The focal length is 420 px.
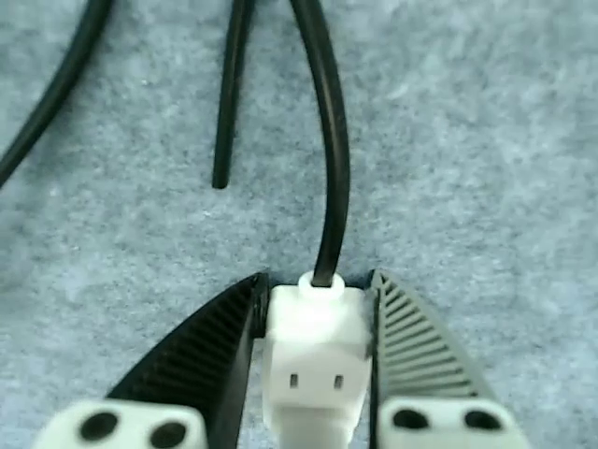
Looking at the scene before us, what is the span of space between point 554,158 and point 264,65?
0.211ft

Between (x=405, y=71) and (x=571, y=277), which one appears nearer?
(x=405, y=71)

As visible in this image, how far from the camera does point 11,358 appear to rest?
0.509 ft

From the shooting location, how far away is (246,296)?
114 millimetres

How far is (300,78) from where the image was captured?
86 mm

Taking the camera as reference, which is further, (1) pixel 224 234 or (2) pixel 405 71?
(1) pixel 224 234

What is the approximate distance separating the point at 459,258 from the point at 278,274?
0.05 metres

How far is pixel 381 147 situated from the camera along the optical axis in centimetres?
9.3

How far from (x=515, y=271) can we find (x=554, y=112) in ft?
0.14

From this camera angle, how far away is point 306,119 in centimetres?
9.1

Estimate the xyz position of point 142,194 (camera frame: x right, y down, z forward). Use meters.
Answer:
(-0.039, -0.008, 0.106)

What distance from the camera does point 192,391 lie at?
8.4 cm

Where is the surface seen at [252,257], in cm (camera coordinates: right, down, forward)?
(-1.3, 0.9, 11.6)

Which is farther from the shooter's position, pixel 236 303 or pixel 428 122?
pixel 236 303

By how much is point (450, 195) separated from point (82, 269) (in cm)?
10.4

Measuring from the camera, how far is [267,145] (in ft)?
0.31

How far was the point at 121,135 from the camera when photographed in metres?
0.10

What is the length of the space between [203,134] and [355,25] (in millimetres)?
39

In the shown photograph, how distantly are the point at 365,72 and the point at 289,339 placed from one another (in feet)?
0.22

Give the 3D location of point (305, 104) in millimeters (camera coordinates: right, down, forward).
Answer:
(1, -25, 89)

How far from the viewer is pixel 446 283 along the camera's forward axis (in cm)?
11.6
